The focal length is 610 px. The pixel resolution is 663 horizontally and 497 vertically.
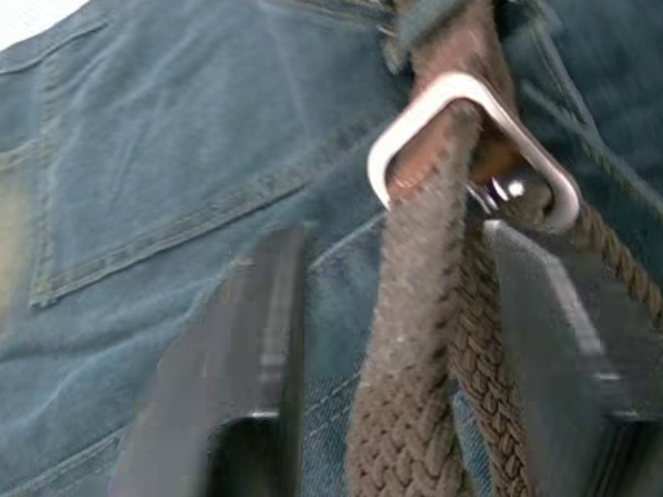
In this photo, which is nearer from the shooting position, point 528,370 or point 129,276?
point 528,370

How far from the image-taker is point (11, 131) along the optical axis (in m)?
0.331

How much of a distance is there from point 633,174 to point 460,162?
0.253ft

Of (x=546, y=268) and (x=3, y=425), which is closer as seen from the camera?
(x=546, y=268)

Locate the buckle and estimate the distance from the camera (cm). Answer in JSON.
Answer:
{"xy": [559, 191], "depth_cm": 12.0}

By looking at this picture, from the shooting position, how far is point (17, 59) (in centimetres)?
34.4

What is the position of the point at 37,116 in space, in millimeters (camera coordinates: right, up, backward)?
(-156, 71, -322)

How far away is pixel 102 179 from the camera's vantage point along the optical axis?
28.5 cm

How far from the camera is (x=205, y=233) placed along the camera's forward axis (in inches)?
9.66

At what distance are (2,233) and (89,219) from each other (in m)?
0.066

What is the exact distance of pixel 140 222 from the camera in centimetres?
26.6

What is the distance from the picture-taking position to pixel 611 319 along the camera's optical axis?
0.071 metres

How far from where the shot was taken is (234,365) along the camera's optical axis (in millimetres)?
68

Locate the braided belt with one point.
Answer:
(422, 299)

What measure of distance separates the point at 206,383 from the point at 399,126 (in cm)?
7.6

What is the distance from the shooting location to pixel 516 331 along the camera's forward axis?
0.090 meters

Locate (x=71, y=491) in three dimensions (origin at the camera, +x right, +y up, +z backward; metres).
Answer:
(-0.102, -0.095, -0.247)

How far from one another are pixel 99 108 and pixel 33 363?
12.3cm
